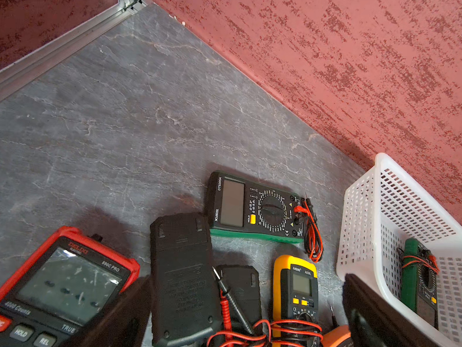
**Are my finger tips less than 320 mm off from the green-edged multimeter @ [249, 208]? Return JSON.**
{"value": true}

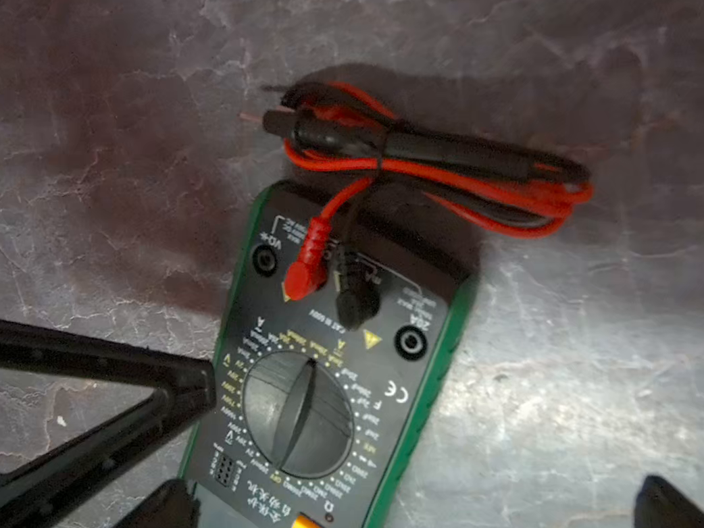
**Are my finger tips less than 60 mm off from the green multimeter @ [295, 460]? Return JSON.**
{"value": false}

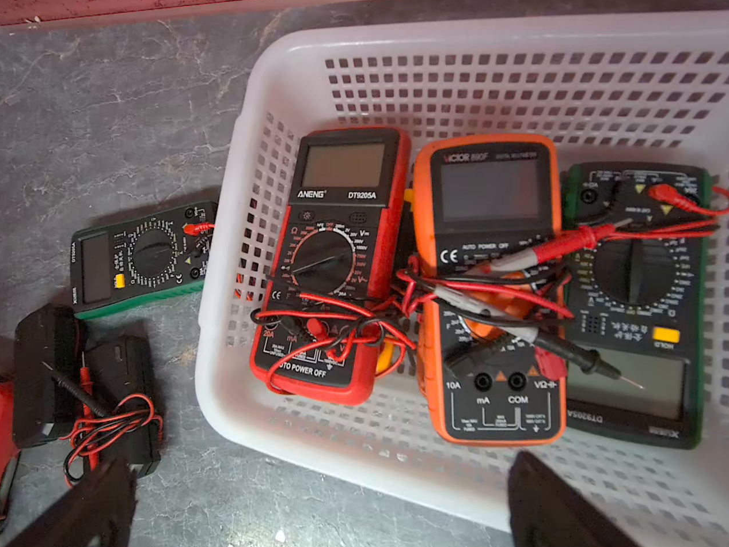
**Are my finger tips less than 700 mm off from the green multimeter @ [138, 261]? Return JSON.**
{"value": true}

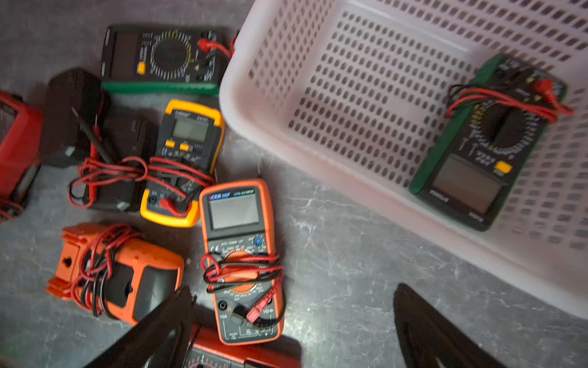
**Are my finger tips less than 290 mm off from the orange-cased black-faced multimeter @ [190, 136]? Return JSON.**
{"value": true}

